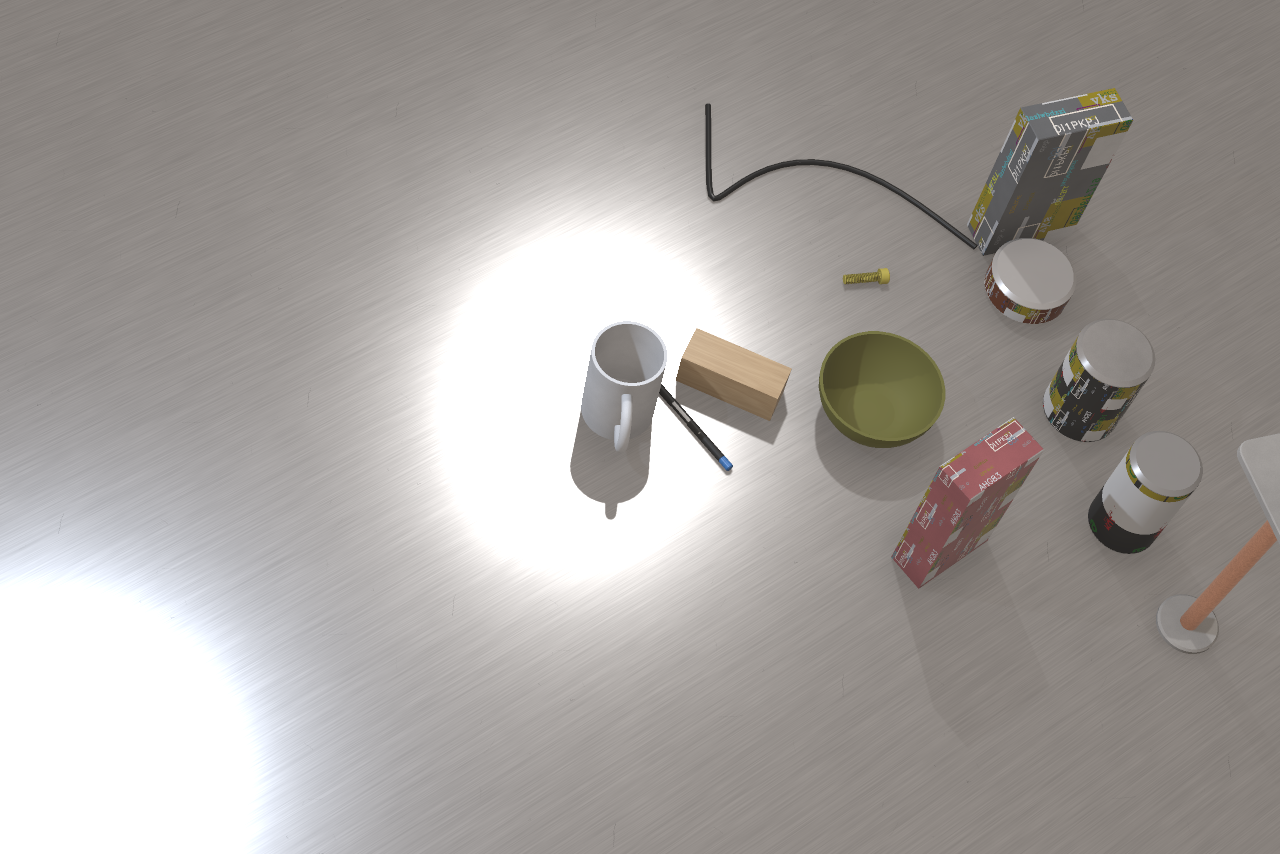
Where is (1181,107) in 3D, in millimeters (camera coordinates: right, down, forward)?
(582, -343, 2033)

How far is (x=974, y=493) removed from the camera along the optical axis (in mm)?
1558

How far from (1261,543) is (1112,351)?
0.812 feet

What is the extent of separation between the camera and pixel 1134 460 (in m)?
1.655

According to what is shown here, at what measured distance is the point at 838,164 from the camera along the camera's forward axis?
192.8cm

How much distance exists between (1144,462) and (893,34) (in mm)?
616

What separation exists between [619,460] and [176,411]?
402mm

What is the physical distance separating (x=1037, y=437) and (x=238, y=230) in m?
0.787

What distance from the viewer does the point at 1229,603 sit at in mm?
1734

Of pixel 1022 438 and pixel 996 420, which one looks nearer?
pixel 1022 438

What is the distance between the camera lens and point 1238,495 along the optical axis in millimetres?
1794

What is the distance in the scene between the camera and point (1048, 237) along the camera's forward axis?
6.274 feet

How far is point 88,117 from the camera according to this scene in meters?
1.851

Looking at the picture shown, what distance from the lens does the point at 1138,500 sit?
1666 millimetres

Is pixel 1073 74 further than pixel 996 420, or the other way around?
pixel 1073 74

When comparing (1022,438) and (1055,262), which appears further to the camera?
(1055,262)

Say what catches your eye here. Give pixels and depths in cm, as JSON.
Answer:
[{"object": "pen", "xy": [695, 428], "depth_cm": 175.0}, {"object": "box", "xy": [1049, 169], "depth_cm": 179.3}]

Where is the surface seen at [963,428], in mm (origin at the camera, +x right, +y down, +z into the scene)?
(307, 1, 1794)
